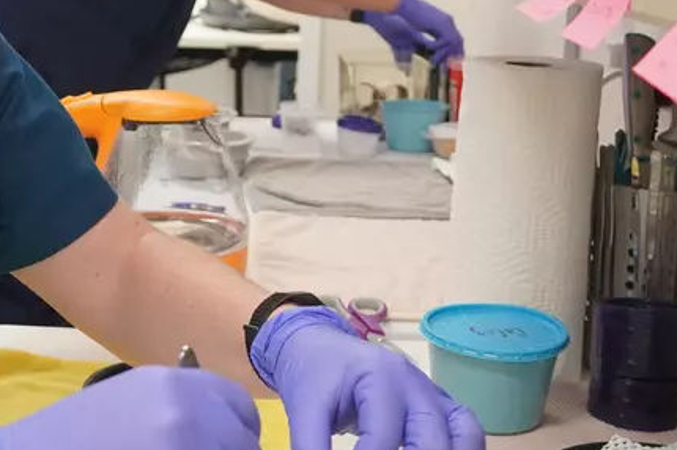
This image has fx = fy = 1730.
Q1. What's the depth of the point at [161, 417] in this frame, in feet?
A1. approx. 3.3 ft

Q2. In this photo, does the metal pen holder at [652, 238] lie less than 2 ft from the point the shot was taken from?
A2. nope

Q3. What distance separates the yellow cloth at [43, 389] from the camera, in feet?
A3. approx. 4.6 ft

